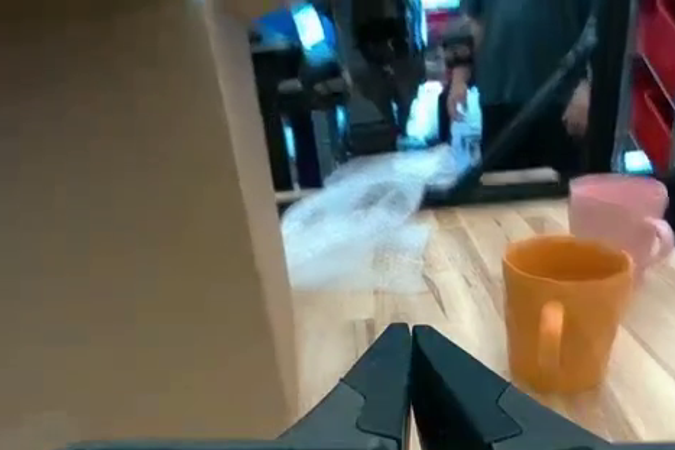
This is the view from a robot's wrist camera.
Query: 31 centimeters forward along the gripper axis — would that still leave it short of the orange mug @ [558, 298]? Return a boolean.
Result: False
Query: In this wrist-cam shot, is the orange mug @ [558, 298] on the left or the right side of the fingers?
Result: Right
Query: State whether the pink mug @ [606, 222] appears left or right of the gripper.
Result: Right
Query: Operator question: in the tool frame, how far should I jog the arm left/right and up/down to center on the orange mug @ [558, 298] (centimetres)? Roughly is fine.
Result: Right by 11 centimeters, down by 7 centimeters
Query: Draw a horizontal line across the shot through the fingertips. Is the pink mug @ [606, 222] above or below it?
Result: Above
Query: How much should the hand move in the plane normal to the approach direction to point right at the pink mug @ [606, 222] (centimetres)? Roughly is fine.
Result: Right by 22 centimeters, down by 6 centimeters
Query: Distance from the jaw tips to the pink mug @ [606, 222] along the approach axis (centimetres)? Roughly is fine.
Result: About 34 centimeters
